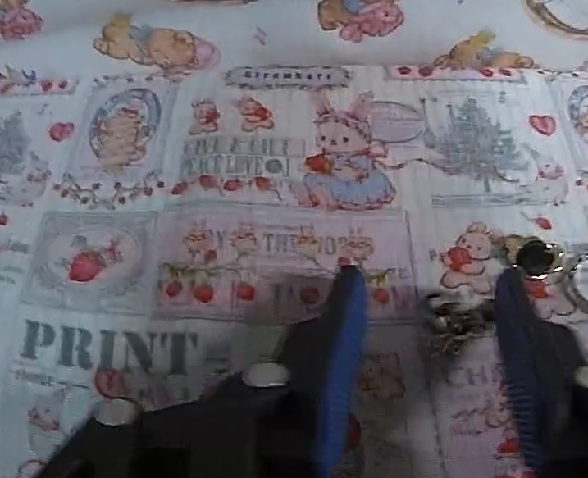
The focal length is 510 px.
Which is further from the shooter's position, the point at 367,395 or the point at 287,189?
the point at 287,189

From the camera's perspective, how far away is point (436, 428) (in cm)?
11.6

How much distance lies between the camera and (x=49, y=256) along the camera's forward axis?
5.62 inches

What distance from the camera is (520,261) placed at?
13.5cm

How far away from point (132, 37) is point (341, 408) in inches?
5.63

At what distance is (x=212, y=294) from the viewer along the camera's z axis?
5.28 inches

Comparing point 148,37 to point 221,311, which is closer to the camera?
point 221,311

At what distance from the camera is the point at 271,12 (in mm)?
155

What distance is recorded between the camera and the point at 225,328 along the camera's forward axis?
0.130 meters

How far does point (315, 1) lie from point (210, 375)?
0.382 ft

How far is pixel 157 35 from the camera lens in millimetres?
164

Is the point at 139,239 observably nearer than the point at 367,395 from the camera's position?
No

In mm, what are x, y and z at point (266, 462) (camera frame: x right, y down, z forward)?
(-6, 34, 71)

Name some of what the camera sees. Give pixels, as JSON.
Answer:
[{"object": "black-stone ring", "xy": [539, 257]}]

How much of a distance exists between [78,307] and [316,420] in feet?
0.288

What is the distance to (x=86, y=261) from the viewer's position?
5.58 inches

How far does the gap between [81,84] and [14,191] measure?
0.051 m

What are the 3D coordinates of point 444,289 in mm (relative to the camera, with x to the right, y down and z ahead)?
(40, 14, 133)
